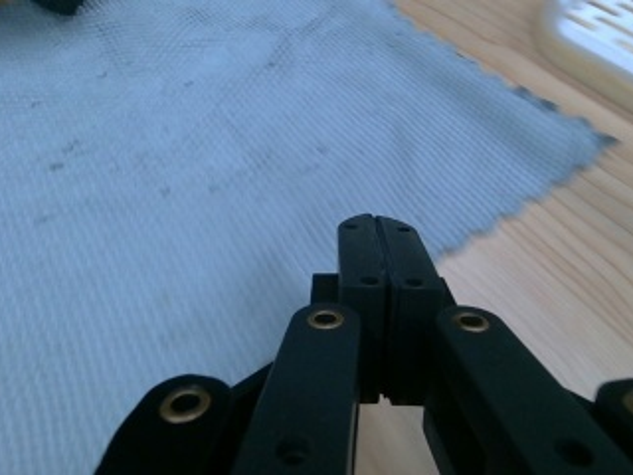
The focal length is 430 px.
depth check: the spot at pixel x=226, y=355 beyond the spot at pixel x=260, y=216?
No
Relative to the spot at pixel x=214, y=212, how far back does the spot at pixel x=293, y=64 sit?
Around 43 mm
Report the point-to-point distance between the spot at pixel x=260, y=216 and the spot at pixel x=293, y=64.
Around 84 mm
Compute the depth difference, the spot at pixel x=333, y=194 minus the spot at pixel x=541, y=357.
Around 33 mm
Check: the spot at pixel x=173, y=353 nearer than 60 mm to camera?
No
Tell me the distance between the spot at pixel x=226, y=355 and the spot at pixel x=541, y=357.
Around 91 mm
